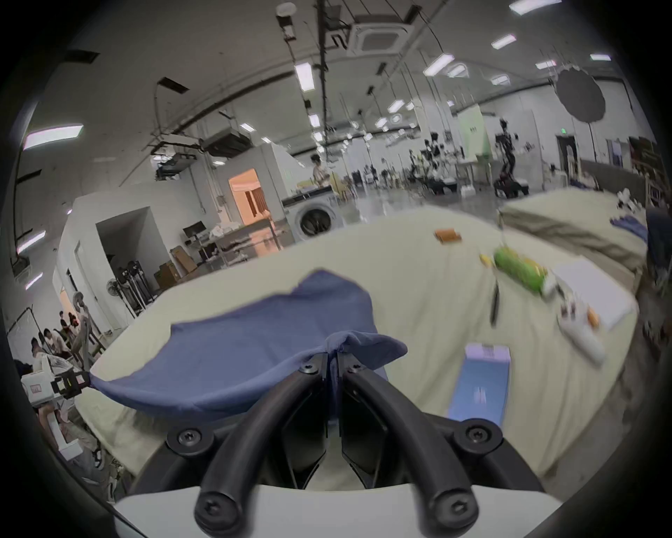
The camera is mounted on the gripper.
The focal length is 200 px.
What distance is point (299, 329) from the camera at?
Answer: roughly 39.9 centimeters
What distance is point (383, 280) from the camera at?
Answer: roughly 48.7 centimeters
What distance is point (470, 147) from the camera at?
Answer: roughly 380.1 centimeters
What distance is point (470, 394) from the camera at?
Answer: roughly 17.4 centimeters
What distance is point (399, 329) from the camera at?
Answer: roughly 32.5 centimeters
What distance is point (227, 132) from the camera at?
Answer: roughly 431.0 centimeters
